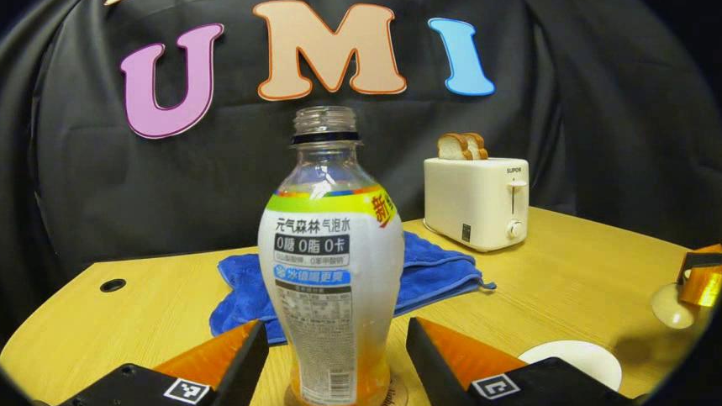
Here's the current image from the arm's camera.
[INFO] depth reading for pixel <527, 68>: 67 cm.
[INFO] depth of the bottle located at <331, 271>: 9 cm.
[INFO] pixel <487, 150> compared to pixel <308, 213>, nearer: Pixel <308, 213>.
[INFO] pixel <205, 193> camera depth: 49 cm.
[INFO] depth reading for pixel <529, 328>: 19 cm.
